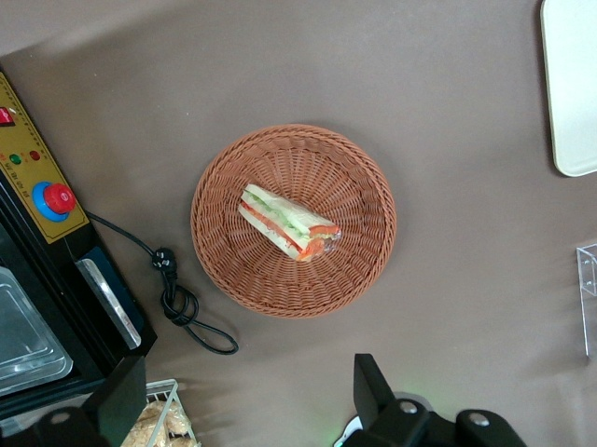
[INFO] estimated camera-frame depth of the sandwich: 20 inches.
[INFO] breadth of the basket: 12 inches.
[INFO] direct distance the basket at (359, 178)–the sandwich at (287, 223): 5 inches.
